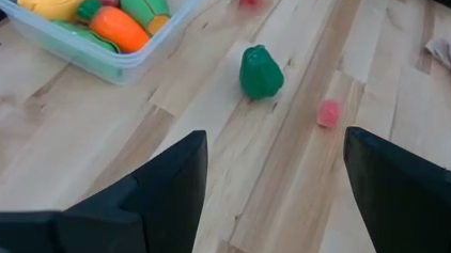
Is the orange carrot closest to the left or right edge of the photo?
left
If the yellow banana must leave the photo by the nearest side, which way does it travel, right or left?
left
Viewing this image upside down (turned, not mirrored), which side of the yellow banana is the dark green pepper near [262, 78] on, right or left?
left
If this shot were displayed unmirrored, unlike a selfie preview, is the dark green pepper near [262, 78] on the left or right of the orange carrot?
right
